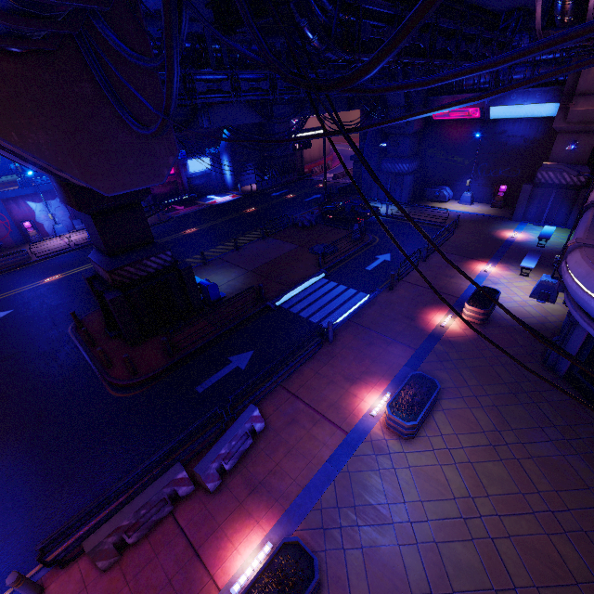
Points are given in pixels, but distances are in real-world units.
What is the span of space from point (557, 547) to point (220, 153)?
43.8 m

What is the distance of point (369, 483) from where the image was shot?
834 centimetres

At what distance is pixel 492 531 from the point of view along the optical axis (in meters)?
7.23

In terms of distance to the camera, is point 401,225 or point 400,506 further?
point 401,225

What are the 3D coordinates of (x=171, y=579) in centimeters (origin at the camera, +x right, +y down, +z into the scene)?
(-294, 660, 694)

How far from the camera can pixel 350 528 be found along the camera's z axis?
7.49 m

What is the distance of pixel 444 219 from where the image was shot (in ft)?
79.7

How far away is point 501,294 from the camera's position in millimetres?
15445

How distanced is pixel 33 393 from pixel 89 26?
43.5 feet

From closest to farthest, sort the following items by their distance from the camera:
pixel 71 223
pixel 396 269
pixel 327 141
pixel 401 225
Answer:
pixel 396 269, pixel 401 225, pixel 71 223, pixel 327 141

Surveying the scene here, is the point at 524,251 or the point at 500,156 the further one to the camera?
the point at 500,156

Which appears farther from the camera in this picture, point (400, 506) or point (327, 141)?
point (327, 141)

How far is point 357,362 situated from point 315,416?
3.07 m

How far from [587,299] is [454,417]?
5062mm

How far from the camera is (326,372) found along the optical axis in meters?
11.9

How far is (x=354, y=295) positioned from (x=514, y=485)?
415 inches

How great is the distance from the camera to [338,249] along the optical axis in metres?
20.5

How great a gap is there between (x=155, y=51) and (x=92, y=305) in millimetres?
13983

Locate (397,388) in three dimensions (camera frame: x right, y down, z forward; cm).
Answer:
(372, 337, 1096)

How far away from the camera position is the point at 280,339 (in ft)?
46.4

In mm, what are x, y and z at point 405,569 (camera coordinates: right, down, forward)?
(2463, 6205, 6766)

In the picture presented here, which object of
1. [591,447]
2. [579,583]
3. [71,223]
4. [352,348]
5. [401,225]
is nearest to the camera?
[579,583]

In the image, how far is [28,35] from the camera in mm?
5523
